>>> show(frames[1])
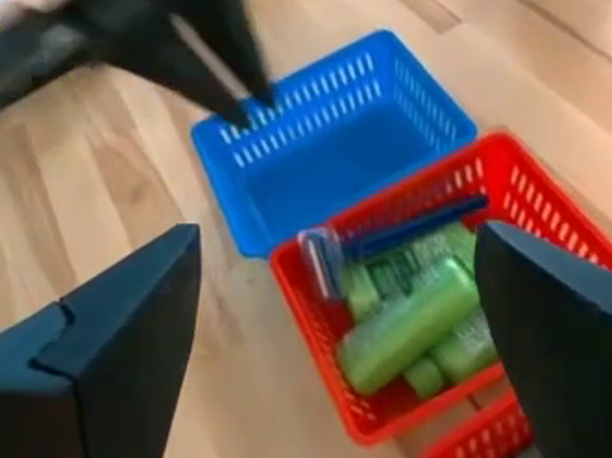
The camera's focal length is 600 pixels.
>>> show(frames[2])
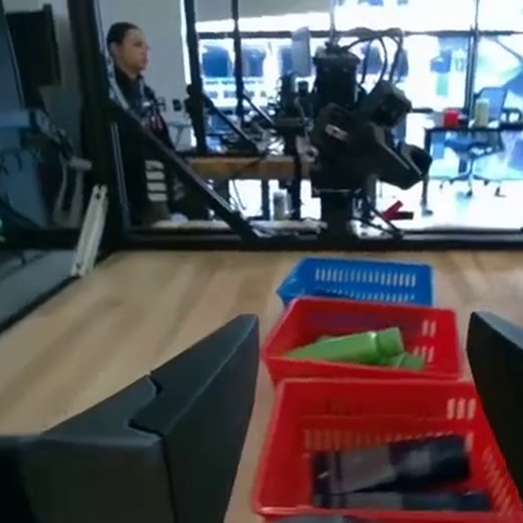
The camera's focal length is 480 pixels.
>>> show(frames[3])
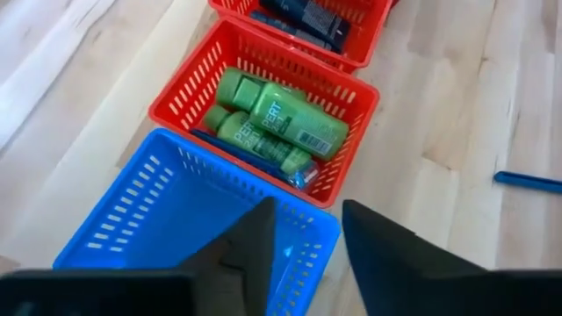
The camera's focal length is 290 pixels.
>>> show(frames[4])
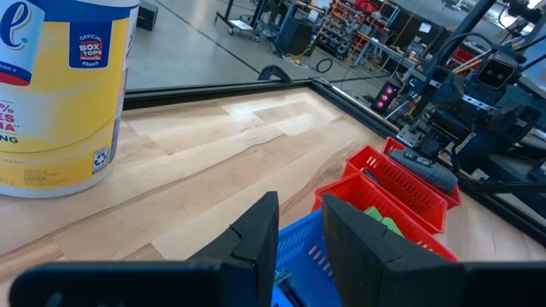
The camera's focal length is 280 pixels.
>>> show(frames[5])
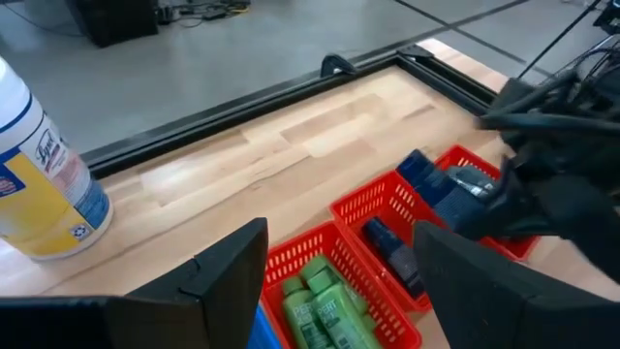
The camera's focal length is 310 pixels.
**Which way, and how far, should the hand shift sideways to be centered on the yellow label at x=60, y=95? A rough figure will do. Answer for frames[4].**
15 cm to the left

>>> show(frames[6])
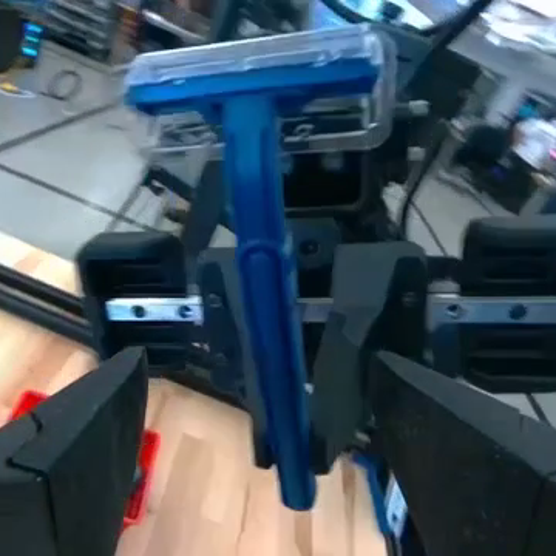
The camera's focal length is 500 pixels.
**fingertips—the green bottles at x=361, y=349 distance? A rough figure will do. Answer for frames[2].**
27 cm

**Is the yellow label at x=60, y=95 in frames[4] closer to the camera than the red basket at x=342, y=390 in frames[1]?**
yes

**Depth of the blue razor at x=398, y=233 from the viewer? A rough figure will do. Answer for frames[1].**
35 cm

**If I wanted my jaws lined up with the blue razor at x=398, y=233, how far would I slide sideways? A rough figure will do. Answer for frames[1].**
5 cm to the right

